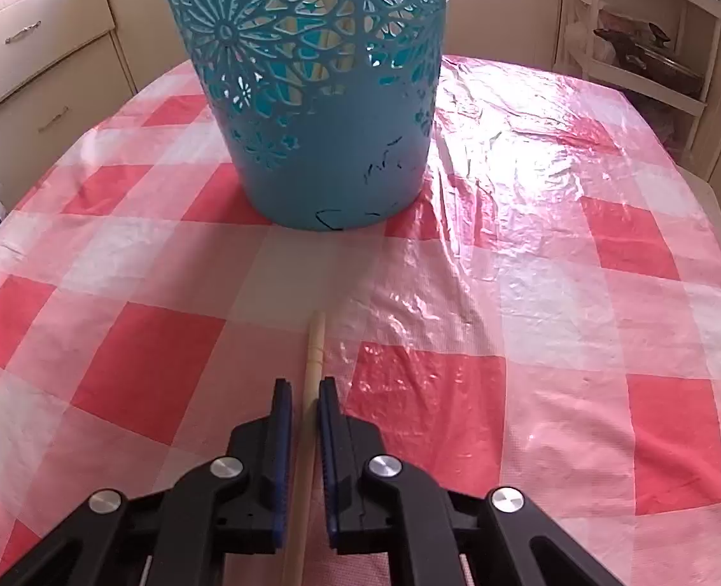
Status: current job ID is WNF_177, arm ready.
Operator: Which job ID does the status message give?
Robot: The job ID is WNF_177.
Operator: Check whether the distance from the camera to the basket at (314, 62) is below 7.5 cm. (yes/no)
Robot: no
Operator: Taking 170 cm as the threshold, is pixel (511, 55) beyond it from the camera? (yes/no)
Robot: no
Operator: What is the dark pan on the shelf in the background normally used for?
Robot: Cooking food
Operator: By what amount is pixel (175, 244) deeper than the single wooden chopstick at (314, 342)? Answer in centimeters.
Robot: 3.9
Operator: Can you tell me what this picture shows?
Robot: A black two-fingered gripper is positioned around a thin wooden stick above a red and white checked tablecloth, with a blue perforated container standing further back on the table.
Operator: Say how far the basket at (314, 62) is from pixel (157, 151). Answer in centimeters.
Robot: 18.8
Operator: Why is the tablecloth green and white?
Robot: The tablecloth isn't green and white; it has a red and white checked pattern.
